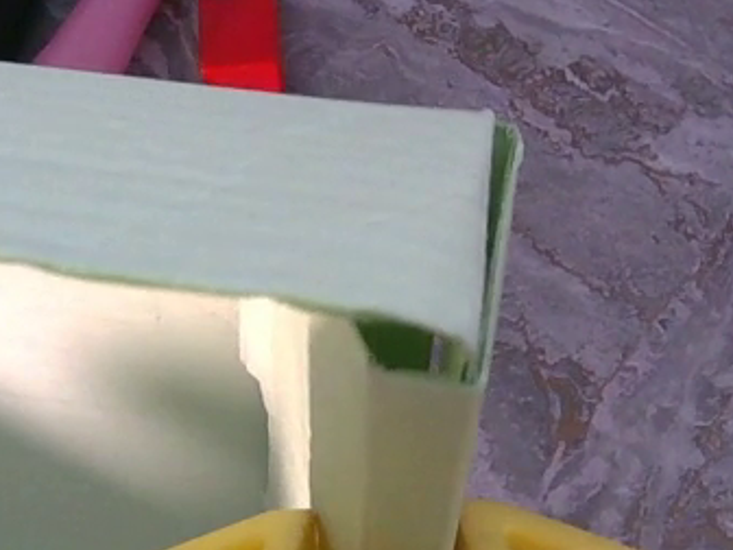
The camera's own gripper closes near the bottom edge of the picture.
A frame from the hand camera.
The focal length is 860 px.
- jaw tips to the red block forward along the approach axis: 255 mm
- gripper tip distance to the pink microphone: 275 mm
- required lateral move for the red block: Left
